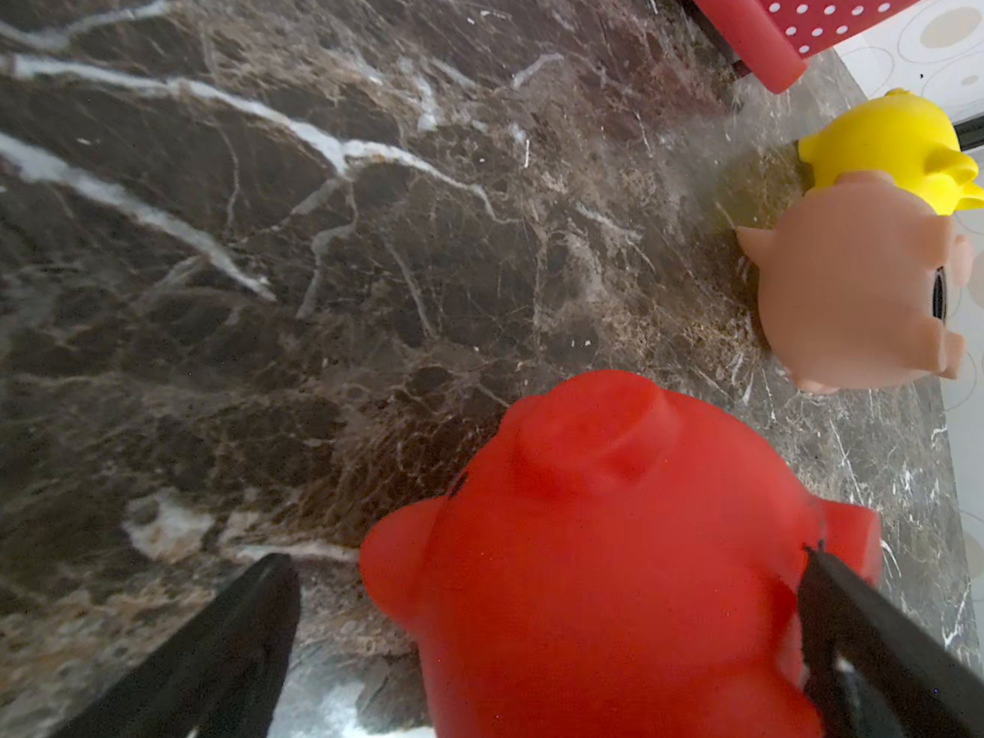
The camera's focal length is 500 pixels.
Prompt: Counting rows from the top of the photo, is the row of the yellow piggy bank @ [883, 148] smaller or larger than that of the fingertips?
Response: The row number is smaller for the yellow piggy bank @ [883, 148].

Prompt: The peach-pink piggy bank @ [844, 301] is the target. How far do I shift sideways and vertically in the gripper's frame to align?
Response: The sideways and vertical offset from the gripper's axis to the peach-pink piggy bank @ [844, 301] is 16.1cm to the right and 3.6cm down.

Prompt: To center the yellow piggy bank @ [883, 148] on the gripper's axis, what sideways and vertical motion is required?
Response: The move is 25.9cm to the right and 0.9cm up.

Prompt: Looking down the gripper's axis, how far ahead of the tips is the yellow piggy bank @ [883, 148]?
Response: 32.9cm in the pointing direction.

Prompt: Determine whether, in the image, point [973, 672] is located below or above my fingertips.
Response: In the image, point [973, 672] is below the fingertips.

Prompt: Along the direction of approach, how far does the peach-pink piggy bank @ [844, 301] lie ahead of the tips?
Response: The peach-pink piggy bank @ [844, 301] is 17.8cm ahead.

